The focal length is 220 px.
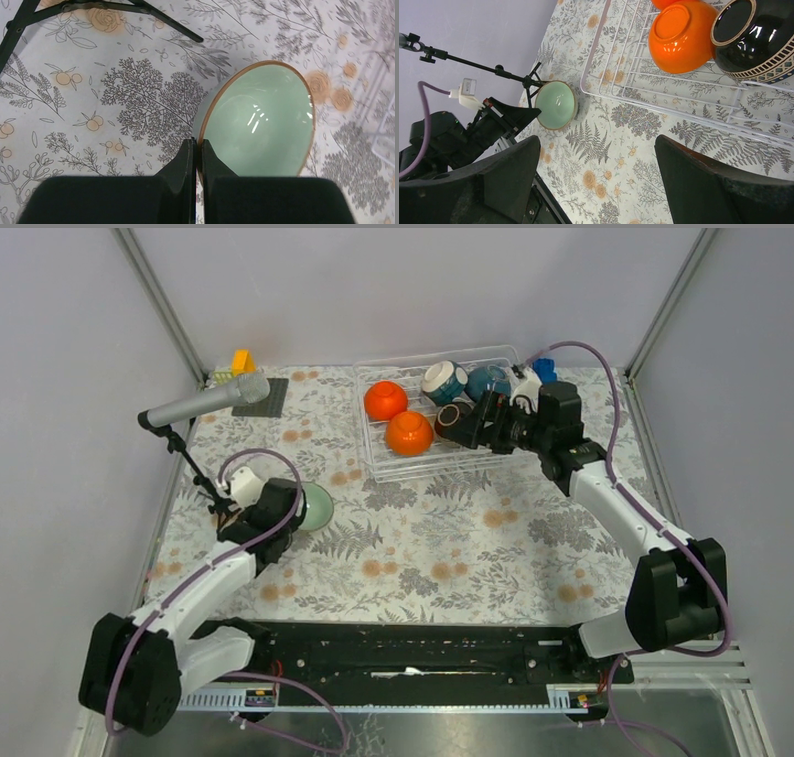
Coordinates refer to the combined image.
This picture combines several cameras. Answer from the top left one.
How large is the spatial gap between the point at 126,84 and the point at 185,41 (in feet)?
0.23

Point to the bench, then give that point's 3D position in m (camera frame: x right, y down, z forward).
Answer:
(138, 91), at (-0.056, -0.019, 0.208)

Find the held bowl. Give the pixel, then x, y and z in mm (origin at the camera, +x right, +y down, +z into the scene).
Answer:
(260, 122), at (56, 9, 194)

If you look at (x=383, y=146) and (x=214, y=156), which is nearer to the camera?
(x=214, y=156)

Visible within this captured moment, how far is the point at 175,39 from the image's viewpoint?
0.22 m

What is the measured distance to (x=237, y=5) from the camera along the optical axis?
0.23 metres

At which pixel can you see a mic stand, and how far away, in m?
(166, 19), 0.211 m

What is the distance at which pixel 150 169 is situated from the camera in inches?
8.30

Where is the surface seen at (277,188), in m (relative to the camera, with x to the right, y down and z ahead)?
(0.012, 0.012, 0.033)

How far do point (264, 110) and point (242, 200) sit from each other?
6.60 inches

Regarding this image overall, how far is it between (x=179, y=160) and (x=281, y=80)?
0.375 ft

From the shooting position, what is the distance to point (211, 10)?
225 mm

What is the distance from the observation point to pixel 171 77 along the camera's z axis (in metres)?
0.21

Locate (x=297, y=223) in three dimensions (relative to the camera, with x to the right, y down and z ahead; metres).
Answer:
(0.014, 0.015, 0.030)

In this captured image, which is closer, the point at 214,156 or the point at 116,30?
the point at 214,156

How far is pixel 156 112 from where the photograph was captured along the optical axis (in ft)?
0.70

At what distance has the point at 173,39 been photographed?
216mm

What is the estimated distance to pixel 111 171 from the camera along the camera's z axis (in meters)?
0.20

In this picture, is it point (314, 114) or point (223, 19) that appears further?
point (223, 19)

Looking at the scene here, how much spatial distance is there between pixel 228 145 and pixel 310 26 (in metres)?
0.18
